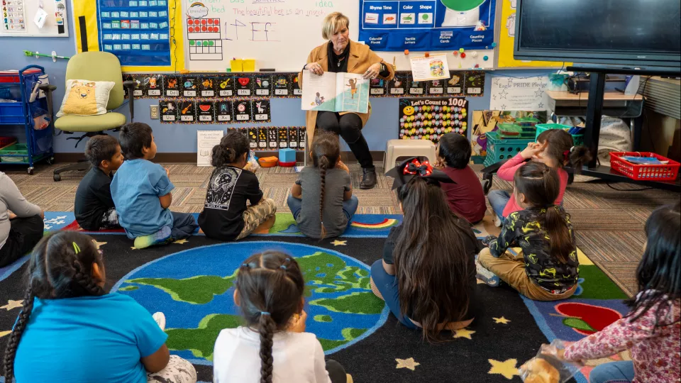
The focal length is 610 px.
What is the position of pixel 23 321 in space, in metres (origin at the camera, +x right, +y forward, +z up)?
(-0.85, 1.62, -0.35)

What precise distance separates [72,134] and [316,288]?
345cm

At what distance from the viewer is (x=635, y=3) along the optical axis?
141 inches

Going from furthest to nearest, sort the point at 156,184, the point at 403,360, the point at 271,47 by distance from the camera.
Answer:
the point at 271,47
the point at 156,184
the point at 403,360

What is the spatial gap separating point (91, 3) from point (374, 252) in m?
3.43

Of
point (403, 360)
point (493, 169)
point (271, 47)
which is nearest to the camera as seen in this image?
point (403, 360)

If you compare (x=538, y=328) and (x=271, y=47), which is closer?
(x=538, y=328)

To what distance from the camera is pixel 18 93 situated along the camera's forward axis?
505cm

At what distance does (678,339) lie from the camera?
4.85ft

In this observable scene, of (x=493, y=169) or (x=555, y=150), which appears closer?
(x=555, y=150)

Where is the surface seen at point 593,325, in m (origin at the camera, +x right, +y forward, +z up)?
(1.05, 2.51, -0.56)

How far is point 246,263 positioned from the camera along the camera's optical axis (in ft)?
5.10

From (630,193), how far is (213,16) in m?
3.56

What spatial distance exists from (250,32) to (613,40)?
9.16ft

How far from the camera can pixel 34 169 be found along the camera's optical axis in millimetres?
5156

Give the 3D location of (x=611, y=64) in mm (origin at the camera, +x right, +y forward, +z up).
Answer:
(1696, 3783, 791)

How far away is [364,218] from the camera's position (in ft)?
12.7

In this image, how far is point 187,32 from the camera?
5070mm

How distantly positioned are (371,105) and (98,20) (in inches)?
94.5

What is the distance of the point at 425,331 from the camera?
235cm

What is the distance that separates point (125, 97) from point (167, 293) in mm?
2956

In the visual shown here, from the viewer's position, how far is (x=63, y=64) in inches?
203

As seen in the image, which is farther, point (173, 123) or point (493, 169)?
point (173, 123)
